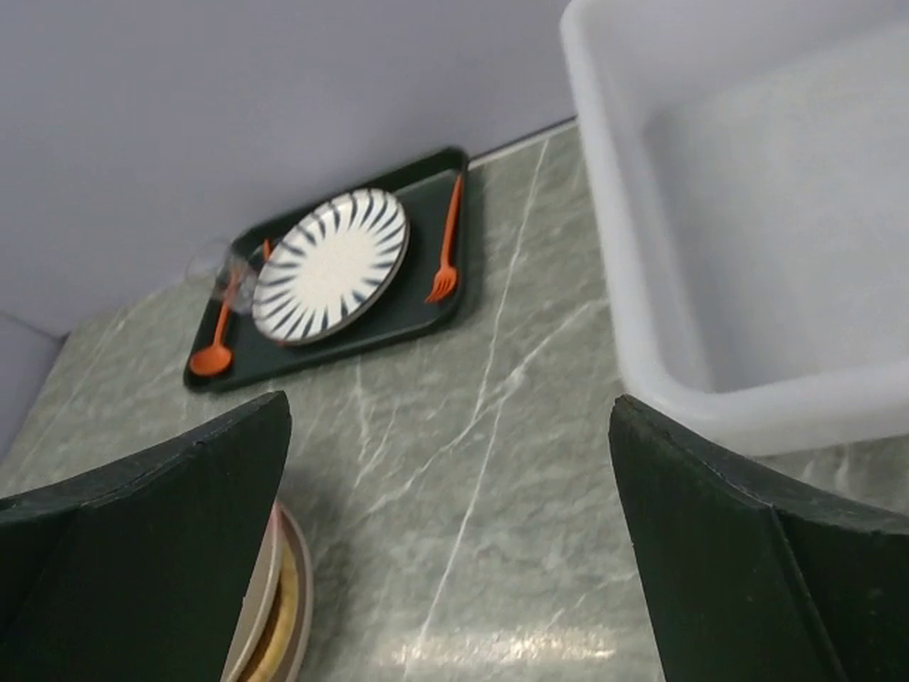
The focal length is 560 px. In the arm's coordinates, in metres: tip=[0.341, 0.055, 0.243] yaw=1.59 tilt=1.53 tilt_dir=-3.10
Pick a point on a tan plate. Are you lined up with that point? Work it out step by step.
Tan plate: at (245, 645)
Spot straight below the gripper: (649, 591)
Error right in the image ≈ -0.238 m
Error up in the image ≈ -0.020 m
Image right, in the arm's axes = (cos(yaw), sin(yaw)) = (cos(1.59), sin(1.59)) = (-0.019, 1.000)
Image up, in the arm's axes = (-sin(yaw), cos(yaw)) = (-1.000, -0.019)
Move = error right × image right + error up × image up = -0.238 × (-0.019, 1.000) + (-0.020) × (-1.000, -0.019) = (0.025, -0.238) m
New position = tip + move = (0.341, 0.055) + (0.025, -0.238) = (0.366, -0.183) m
Length of the move = √(0.025² + (-0.238)²) = 0.239 m
Lined up (within 0.02 m)? 0.239 ≥ 0.02, so no
